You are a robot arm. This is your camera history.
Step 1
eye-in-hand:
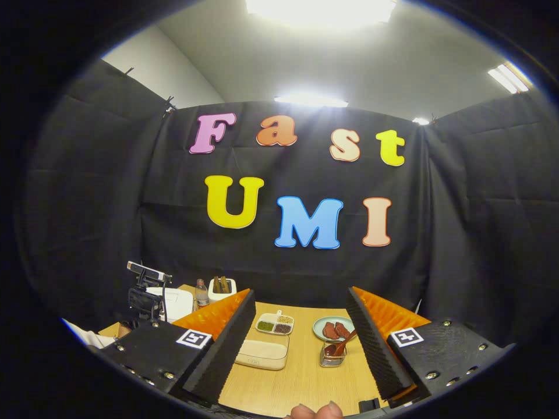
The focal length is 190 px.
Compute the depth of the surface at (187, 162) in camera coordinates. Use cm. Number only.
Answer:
98.1
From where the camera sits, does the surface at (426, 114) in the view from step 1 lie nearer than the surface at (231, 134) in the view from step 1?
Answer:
Nope
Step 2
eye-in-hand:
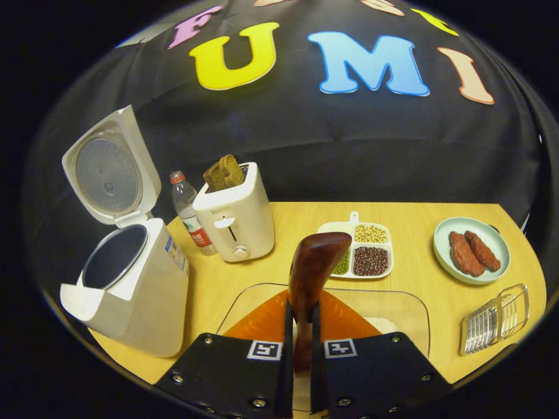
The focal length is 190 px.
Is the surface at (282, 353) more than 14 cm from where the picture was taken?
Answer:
Nope
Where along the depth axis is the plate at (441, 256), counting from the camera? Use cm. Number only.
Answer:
23.2
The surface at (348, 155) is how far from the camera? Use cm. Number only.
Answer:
50.6
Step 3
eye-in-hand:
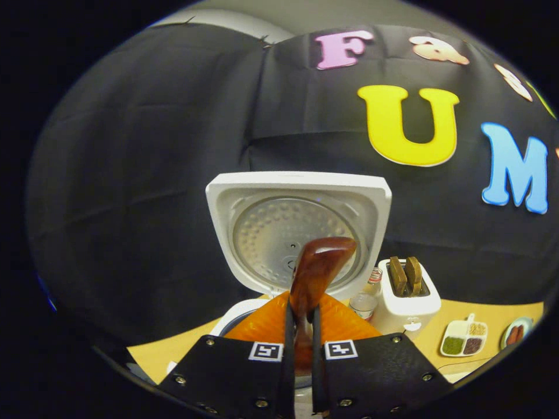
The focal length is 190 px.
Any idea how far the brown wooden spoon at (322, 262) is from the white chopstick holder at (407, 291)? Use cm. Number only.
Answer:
33.4
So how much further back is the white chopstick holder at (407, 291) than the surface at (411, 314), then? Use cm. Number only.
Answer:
6.0
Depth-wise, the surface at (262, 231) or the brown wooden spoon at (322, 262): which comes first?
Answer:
brown wooden spoon at (322, 262)
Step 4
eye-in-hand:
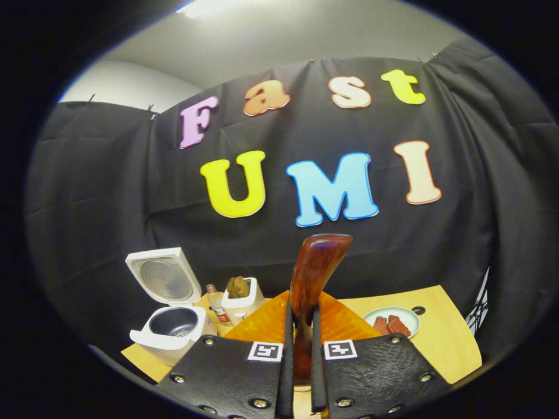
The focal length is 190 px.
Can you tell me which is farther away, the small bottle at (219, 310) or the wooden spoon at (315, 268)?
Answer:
small bottle
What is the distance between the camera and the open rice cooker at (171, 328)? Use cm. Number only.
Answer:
44.5
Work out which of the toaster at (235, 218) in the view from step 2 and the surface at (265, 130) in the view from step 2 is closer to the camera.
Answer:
toaster at (235, 218) in the view from step 2
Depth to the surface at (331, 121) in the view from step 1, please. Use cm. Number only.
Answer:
101.3
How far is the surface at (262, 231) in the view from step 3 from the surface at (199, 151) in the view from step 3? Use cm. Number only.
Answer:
63.4
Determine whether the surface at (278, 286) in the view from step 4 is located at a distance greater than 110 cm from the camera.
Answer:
Nope
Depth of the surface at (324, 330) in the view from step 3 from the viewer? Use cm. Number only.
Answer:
7.9
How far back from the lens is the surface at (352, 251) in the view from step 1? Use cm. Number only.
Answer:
92.2
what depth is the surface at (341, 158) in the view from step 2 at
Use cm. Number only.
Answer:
51.7
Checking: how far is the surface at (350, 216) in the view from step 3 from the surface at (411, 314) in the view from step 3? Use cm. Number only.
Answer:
25.3
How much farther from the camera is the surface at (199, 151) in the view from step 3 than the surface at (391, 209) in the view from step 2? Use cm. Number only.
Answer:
26.2
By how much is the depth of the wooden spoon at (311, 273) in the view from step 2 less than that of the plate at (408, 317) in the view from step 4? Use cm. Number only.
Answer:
31.4
